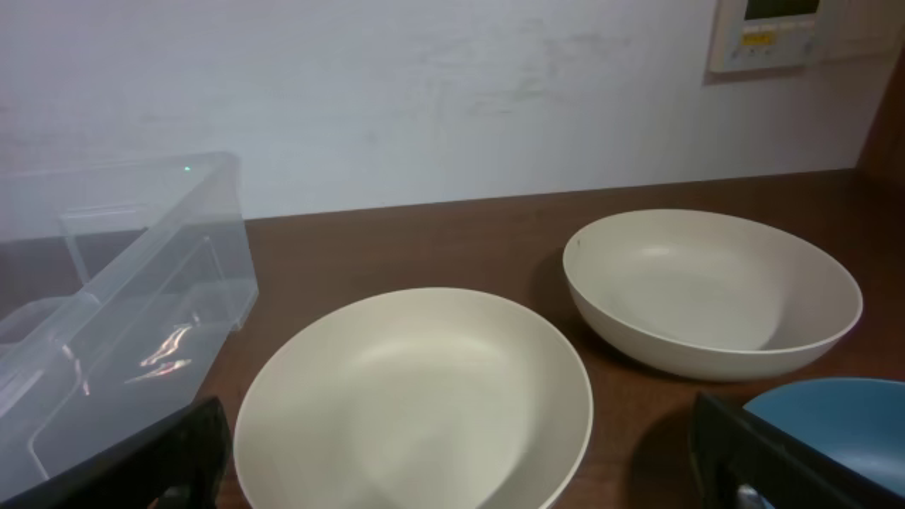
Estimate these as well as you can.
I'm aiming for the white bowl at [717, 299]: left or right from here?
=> right
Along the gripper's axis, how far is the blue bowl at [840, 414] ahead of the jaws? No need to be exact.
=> about 12 centimeters
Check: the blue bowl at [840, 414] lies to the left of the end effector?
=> no
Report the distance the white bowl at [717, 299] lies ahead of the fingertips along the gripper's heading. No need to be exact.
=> about 27 centimeters
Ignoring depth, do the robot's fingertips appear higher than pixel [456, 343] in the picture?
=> no
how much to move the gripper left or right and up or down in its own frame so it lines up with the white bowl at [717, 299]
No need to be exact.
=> 23 centimeters to the right, 13 centimeters down
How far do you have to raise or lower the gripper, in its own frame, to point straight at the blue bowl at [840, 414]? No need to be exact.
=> 11 centimeters down
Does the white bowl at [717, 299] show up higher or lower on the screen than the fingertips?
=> higher
